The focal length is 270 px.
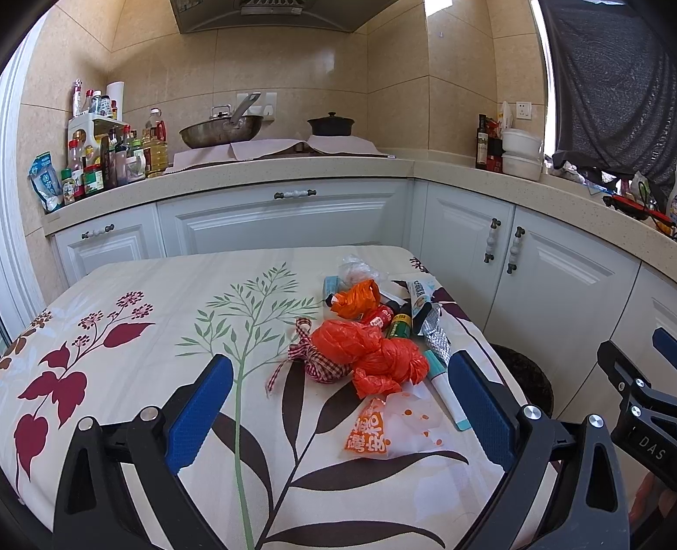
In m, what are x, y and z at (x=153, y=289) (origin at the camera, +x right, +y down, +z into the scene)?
(-0.317, 0.022, 0.377)

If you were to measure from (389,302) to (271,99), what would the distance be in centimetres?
108.1

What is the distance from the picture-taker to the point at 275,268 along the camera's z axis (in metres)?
0.447

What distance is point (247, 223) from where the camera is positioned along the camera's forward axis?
0.699m

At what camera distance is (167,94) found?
0.816 m

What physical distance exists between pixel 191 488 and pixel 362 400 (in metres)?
0.156

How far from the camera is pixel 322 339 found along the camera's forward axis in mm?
199

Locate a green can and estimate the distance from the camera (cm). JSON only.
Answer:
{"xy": [399, 326], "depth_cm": 26.4}

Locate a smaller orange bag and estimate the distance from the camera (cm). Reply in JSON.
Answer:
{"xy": [356, 297], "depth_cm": 29.5}

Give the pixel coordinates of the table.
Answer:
(119, 382)

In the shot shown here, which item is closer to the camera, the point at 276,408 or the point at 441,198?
the point at 276,408

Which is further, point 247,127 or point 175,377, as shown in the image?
point 247,127

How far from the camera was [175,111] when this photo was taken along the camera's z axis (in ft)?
2.858

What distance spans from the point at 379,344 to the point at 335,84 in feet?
4.432

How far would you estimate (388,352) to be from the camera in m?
0.194

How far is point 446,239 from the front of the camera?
0.768m

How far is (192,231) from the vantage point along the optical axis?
2.120ft

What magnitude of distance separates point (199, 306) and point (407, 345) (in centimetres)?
27.8

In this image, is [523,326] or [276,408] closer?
[276,408]

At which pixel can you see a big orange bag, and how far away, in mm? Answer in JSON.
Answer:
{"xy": [371, 352], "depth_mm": 197}

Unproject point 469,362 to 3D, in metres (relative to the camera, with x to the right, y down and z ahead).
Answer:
(0.053, 0.036, 0.095)
